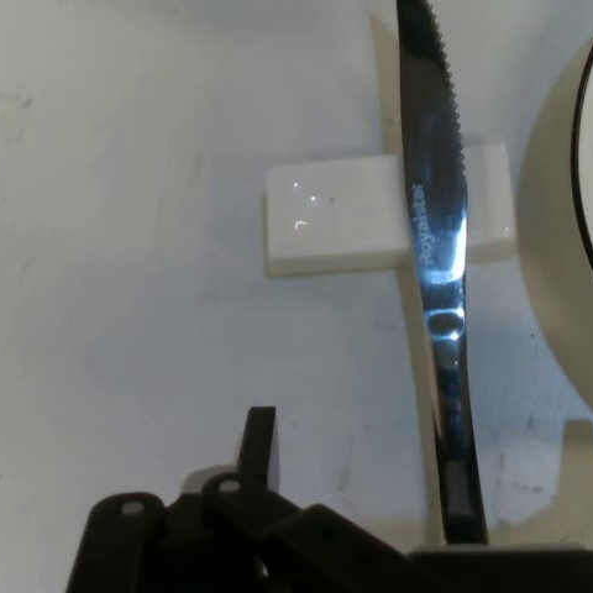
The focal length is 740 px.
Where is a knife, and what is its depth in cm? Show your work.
Location: (435, 185)
Edges: (416, 273), (464, 269)
Apparent size = sqrt((464 - 416)^2 + (273 - 269)^2) = 48 px
Physical size ≈ 1.4 cm
Distance = focal length * physical size / apparent size = 740 * 1.4 / 48 = 21.6 cm
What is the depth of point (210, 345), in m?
0.245
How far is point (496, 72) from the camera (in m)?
0.249
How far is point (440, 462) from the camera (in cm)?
21.8
